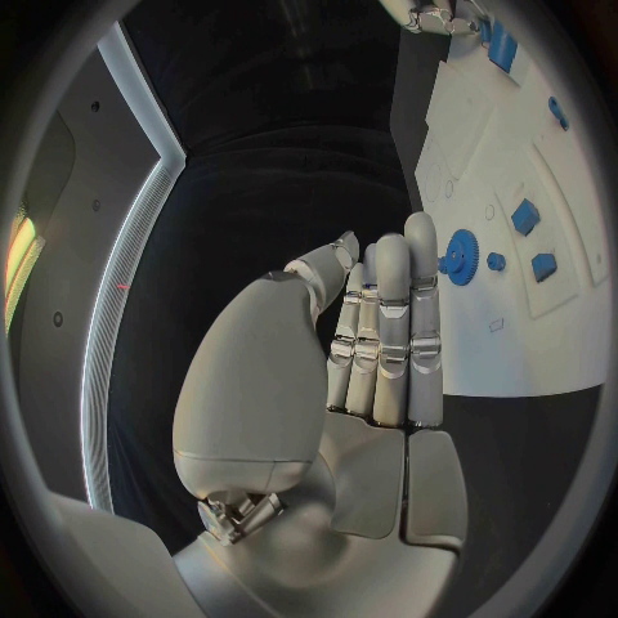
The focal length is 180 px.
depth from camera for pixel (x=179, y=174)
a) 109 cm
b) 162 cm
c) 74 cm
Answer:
a
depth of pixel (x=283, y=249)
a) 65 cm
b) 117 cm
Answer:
a
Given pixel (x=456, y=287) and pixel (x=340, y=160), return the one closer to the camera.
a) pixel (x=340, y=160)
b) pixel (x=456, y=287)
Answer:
b
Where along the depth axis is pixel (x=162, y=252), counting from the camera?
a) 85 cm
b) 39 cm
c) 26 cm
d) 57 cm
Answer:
a
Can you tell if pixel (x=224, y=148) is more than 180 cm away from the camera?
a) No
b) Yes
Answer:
a
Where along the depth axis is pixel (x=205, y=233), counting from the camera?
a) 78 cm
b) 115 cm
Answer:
a
